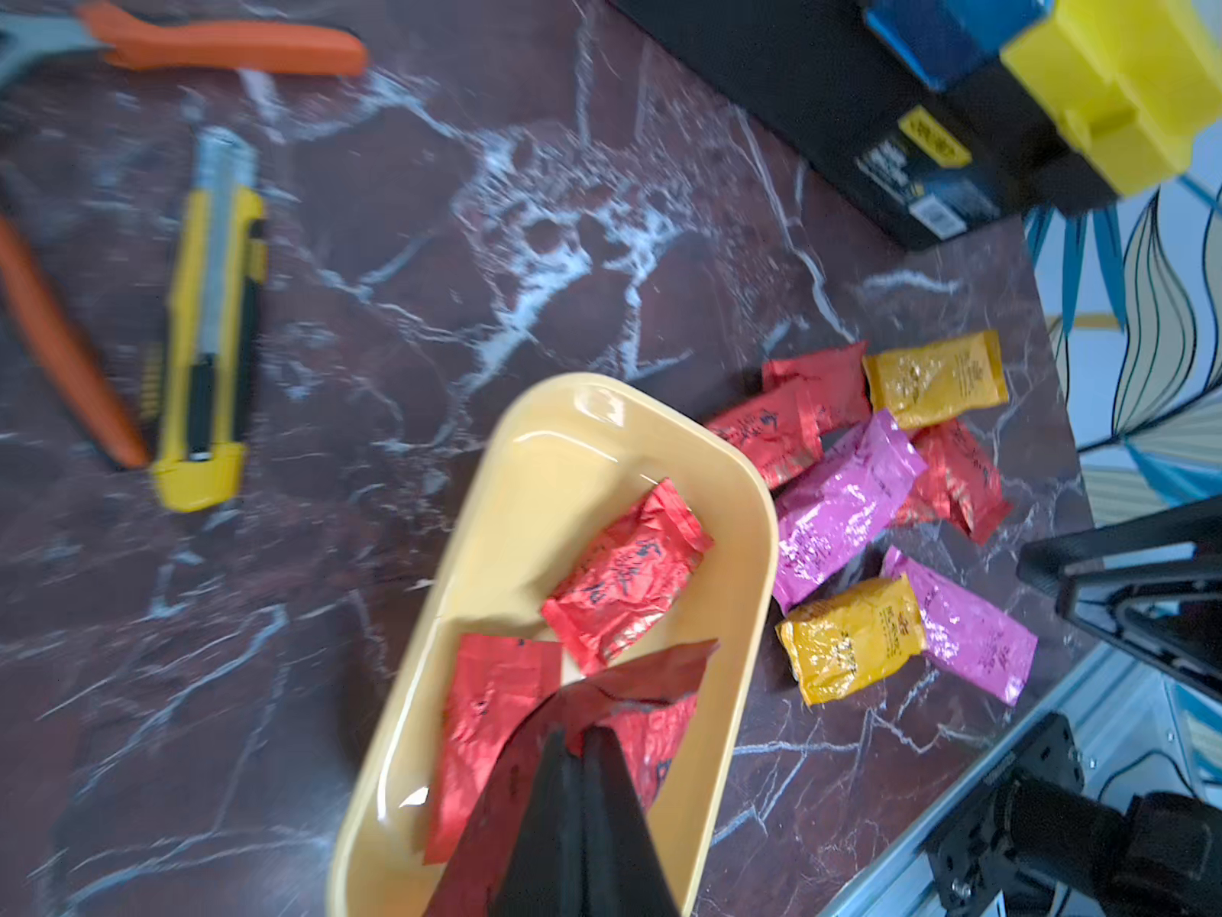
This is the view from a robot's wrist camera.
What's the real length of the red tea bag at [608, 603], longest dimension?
3.9 in
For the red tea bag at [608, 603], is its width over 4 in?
no
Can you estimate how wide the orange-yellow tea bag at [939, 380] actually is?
2.2 in
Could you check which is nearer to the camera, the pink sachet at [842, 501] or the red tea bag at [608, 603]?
the red tea bag
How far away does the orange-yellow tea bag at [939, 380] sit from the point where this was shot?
15.3 in
